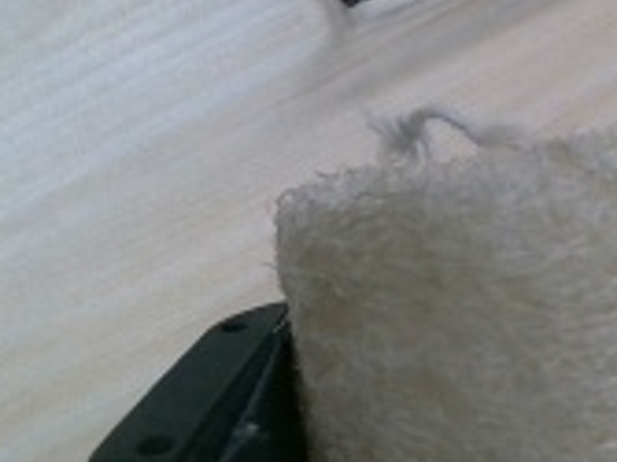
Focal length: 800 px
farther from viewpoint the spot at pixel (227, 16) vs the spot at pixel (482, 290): the spot at pixel (227, 16)
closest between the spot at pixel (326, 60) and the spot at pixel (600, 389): the spot at pixel (600, 389)
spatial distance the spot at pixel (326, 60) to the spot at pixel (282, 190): 4 centimetres
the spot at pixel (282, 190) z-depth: 25 centimetres
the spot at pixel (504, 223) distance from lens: 7 centimetres
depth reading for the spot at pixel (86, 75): 24 centimetres
